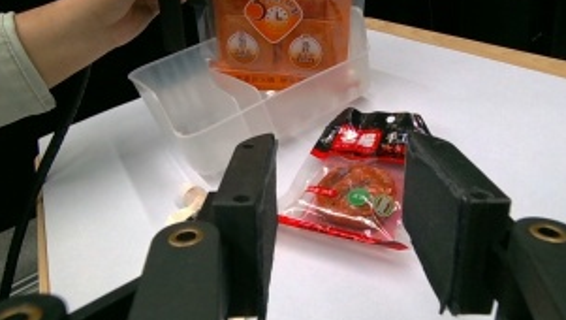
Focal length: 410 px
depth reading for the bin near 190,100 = 47.8 centimeters
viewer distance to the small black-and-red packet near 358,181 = 31.4 centimeters
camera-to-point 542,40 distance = 151.5 centimeters
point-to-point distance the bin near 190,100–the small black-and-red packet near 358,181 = 24.7 centimeters
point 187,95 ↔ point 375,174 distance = 25.4 centimeters
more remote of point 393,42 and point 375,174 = Point 393,42
